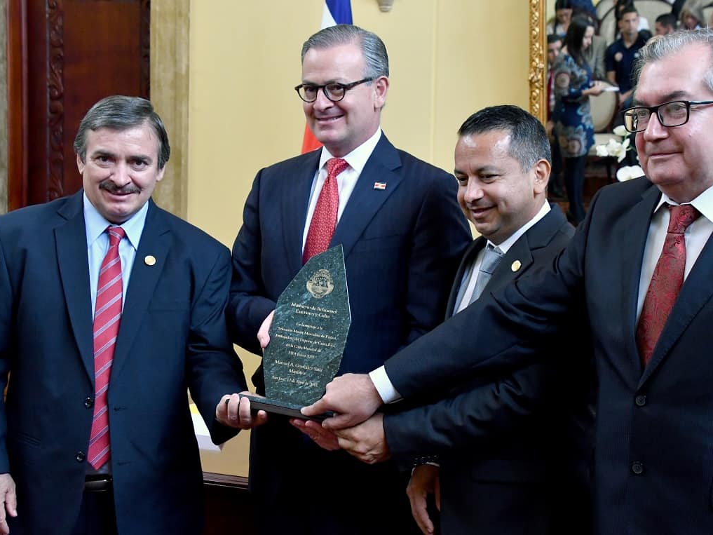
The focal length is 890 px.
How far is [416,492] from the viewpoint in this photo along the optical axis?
249 centimetres

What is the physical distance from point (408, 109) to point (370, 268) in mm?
2252

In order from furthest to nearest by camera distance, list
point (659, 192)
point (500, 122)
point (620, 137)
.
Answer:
point (620, 137) → point (500, 122) → point (659, 192)

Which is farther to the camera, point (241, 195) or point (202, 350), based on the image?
point (241, 195)

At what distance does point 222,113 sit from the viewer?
16.5ft

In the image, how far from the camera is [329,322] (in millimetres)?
2381

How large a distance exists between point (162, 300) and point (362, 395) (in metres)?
0.64

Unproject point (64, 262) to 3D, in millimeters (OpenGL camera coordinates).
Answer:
(-801, 13, -2442)

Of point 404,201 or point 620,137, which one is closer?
point 404,201

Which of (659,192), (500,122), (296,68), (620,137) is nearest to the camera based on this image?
(659,192)

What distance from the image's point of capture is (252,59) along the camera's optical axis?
4960 millimetres

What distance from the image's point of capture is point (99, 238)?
2.54m

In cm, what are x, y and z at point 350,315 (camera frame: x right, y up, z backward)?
(-2, -13, -243)

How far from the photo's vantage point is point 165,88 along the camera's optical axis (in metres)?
5.02

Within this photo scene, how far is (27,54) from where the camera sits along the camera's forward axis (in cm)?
537

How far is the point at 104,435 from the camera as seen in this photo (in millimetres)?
2424

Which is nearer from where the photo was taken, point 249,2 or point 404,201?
point 404,201

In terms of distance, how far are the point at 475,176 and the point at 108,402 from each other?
3.85 ft

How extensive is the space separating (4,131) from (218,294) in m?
3.30

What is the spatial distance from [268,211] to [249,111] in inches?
92.2

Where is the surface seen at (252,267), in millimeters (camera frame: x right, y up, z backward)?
(-332, 0, -2824)

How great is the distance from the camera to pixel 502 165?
2408mm

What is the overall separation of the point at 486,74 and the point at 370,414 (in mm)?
2695
